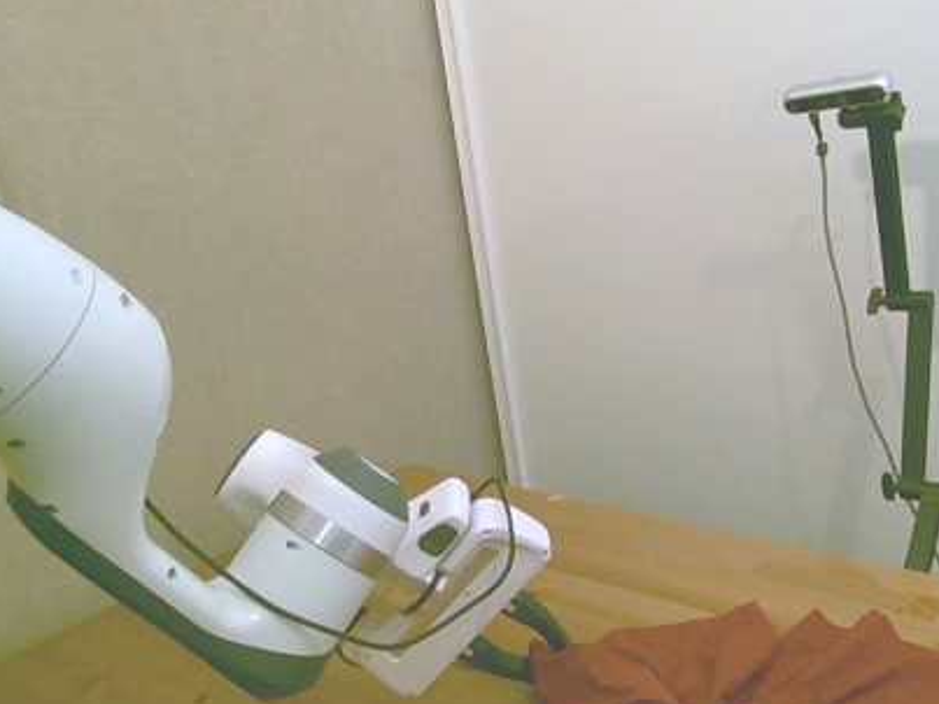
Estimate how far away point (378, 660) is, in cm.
79.9
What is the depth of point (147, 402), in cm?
51.3
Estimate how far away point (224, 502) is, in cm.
71.2
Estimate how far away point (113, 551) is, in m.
0.536
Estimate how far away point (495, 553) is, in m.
0.769
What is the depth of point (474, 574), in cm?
77.6
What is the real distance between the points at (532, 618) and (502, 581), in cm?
5.3
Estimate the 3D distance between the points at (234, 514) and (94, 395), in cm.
24.9
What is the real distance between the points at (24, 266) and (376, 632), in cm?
44.7
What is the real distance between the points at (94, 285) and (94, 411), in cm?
6.8
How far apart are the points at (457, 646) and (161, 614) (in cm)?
29.8
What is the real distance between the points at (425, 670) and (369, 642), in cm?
5.7
